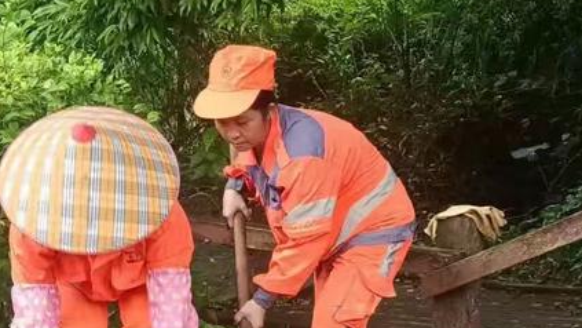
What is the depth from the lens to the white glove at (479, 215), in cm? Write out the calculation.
Opposite edges: (427, 222), (506, 223)
Physical size across the view ≈ 31.6 cm
Size in pixels = √((506 - 427)² + (223 - 222)²) = 79 px
Focal length ≈ 1070 px
Distance = focal length × physical size / size in pixels = 1070 × 31.6 / 79 = 428.0 cm
